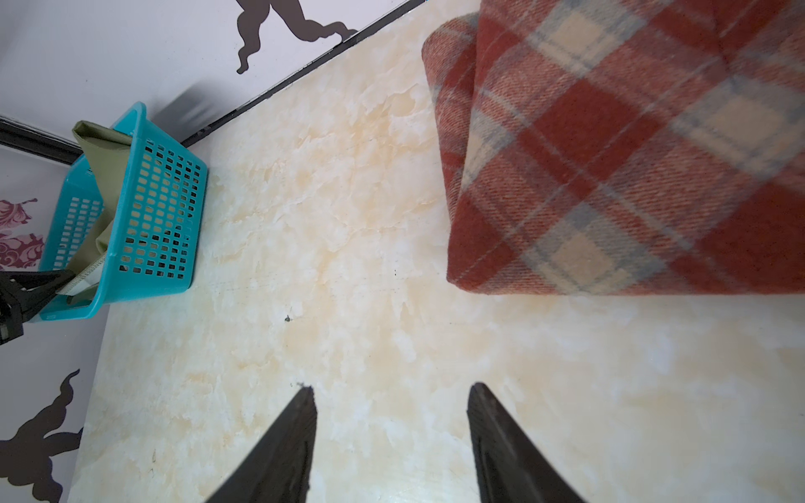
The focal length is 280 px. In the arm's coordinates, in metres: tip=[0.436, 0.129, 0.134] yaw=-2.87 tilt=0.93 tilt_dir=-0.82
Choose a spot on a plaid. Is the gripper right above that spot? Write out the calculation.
Plaid: at (621, 117)
Going straight down, the gripper lands at: (482, 368)
Gap right in the picture ≈ 0.097 m
Gap up in the picture ≈ 0.121 m
Picture right, in the arm's axes = (cos(yaw), sin(yaw)) = (cos(-2.87), sin(-2.87)) = (-0.963, -0.268)
Picture up, in the arm's axes = (-sin(yaw), cos(yaw)) = (0.268, -0.963)
Move = gap right × picture right + gap up × picture up = 0.097 × (-0.963, -0.268) + 0.121 × (0.268, -0.963) = (-0.061, -0.143) m
Target = tip + move = (0.436, 0.129) + (-0.061, -0.143) = (0.375, -0.014) m
Length of the move = √((-0.061)² + (-0.143)²) = 0.155 m
Lined up (within 0.02 m)? 0.155 ≥ 0.02, so no
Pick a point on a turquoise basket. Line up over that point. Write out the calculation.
Turquoise basket: at (149, 264)
Going straight down, the gripper lands at: (482, 368)
Gap right in the picture ≈ -0.392 m
Gap up in the picture ≈ 0.106 m
Picture right, in the arm's axes = (cos(yaw), sin(yaw)) = (cos(-2.87), sin(-2.87)) = (-0.963, -0.268)
Picture up, in the arm's axes = (-sin(yaw), cos(yaw)) = (0.268, -0.963)
Move = gap right × picture right + gap up × picture up = -0.392 × (-0.963, -0.268) + 0.106 × (0.268, -0.963) = (0.406, 0.003) m
Target = tip + move = (0.436, 0.129) + (0.406, 0.003) = (0.842, 0.132) m
Length of the move = √(0.406² + 0.003²) = 0.406 m
Already lined up (within 0.02 m)? 0.406 ≥ 0.02, so no
